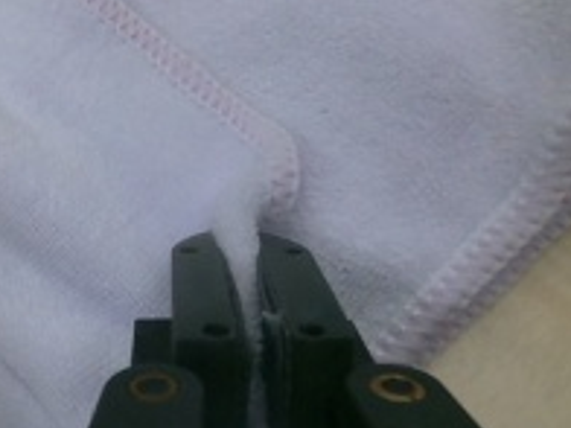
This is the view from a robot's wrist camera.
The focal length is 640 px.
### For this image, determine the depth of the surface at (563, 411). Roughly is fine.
127 mm

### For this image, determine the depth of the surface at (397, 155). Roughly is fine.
118 mm

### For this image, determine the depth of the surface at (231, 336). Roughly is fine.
75 mm

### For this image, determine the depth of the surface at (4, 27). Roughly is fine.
160 mm

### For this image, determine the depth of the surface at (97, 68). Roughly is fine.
148 mm

